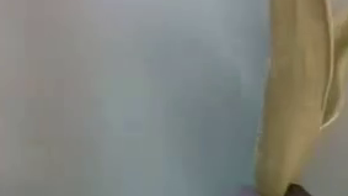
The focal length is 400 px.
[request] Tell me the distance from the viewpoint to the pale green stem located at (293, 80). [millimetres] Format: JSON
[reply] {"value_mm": 104}
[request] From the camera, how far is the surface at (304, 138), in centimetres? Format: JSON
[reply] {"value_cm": 10.5}
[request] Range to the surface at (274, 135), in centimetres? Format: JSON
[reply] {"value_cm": 10.5}
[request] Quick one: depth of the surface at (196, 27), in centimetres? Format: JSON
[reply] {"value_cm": 12.0}
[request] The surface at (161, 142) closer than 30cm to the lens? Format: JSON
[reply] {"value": true}
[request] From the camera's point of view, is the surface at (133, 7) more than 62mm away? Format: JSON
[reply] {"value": true}
